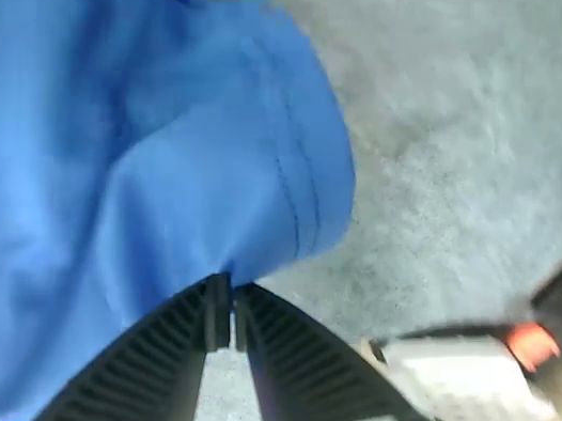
(1) What's the 3D distance the point at (233, 417) to the point at (161, 388) in mm?
Solution: about 167 mm
(2) What's the 3D distance the point at (402, 254) to the point at (397, 404) in mm?
Solution: about 133 mm
(3) What's the 3D distance the point at (175, 325) to the point at (511, 111) in mm?
Solution: about 146 mm
(4) How far is the point at (161, 388) from where the picture was taken in mm?
Solution: about 89 mm
(5) Where along the depth axis is the point at (175, 325), counting from the camera in mm?
Solution: about 109 mm
(6) Where along the depth axis is the point at (397, 404), counting from the camera in mm?
Solution: about 86 mm
